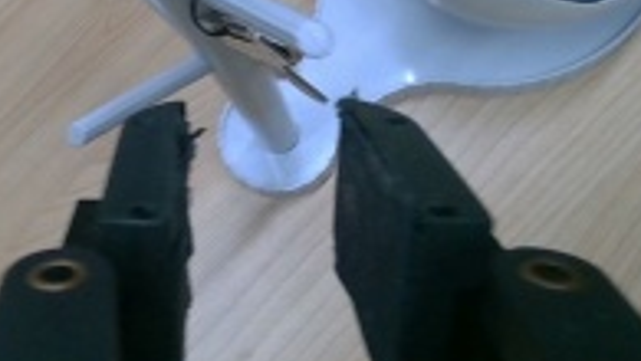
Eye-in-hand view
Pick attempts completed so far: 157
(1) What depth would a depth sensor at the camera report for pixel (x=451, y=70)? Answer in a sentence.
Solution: Its depth is about 34.5 cm.
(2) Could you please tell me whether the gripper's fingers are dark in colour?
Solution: Yes, they are black.
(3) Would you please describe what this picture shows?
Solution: A black two-fingered gripper is reaching toward a white stand with rod-like arms and a small metal item hanging on it, all on a light wood-grain surface.
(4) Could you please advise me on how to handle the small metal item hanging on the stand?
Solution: Grip it gently and lift it off.
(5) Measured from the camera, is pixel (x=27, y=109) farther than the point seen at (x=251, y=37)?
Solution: Yes
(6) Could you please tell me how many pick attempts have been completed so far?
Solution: So far, 157 pick attempts have been completed.
